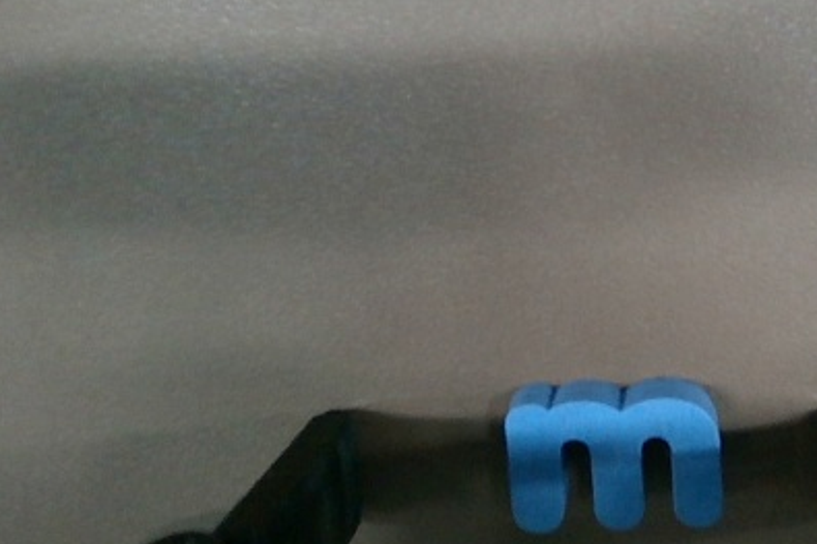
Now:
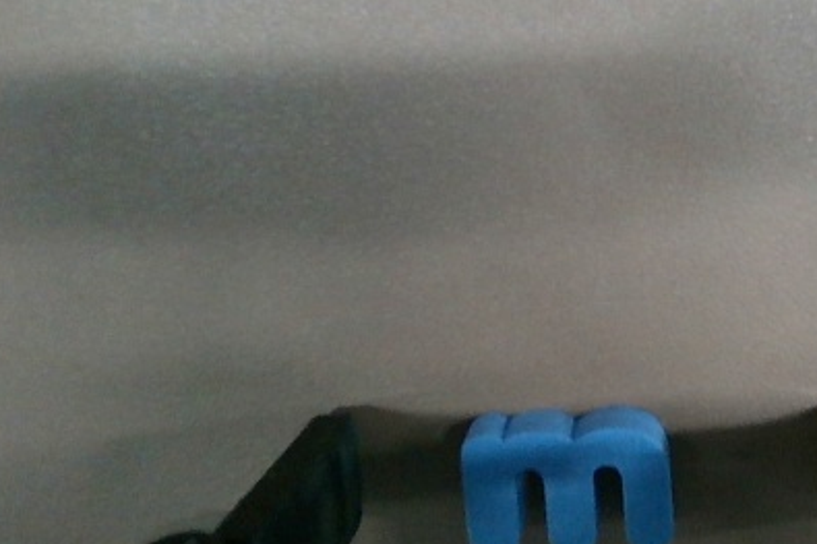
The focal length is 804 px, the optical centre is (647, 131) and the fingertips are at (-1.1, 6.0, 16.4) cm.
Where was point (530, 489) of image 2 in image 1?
[575, 461]
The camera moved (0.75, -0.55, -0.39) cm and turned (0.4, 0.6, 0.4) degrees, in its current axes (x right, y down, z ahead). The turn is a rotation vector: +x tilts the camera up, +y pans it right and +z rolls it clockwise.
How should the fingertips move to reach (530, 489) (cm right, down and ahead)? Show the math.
In image 1: (575, 461)
Lens distortion: small
Without the rotation = (575, 461) rotated by (-0.4, -0.6, -0.4) degrees = (569, 468)
Shift in x = 569 - 530 = 39 px
Pixels from centre = 569 - 647 = -78 px
Depth = (focal length × move right - pixels from centre × move ahead) / shift = (804 × 0.75 - (-78) × (-0.39)) / 39 = (603 - 30.42) / 39 = 572.58 / 39 = 14.7 cm
Right of the camera = (x - centre x) × depth / focal length = (530 - 647) × 14.7 / 804 = -2.1 cm
Down from the camera = (y - centre y) × depth / focal length = (489 - 131) × 14.7 / 804 = 6.5 cm
From the fingertips = (right, down, depth) - fingertips = (-2.1, 6.5, 14.7) - (-1.1, 6.0, 16.4) = (-1.0, 0.5, -1.7) cm
If I closed now, would that point be between the fingertips? yes
